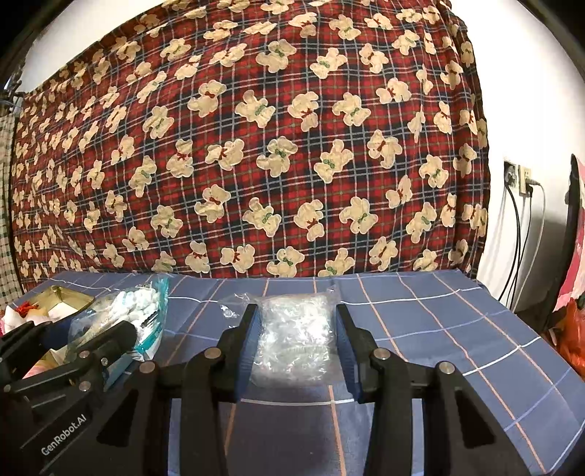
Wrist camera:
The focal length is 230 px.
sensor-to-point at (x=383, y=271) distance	45.7 cm.
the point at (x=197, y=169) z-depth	37.2 cm.
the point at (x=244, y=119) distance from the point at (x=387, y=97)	28.1 cm.
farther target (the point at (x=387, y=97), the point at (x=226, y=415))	The point at (x=387, y=97).
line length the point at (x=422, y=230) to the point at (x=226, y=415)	46.9 cm.
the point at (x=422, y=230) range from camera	42.5 cm.
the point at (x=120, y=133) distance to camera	32.2 cm.
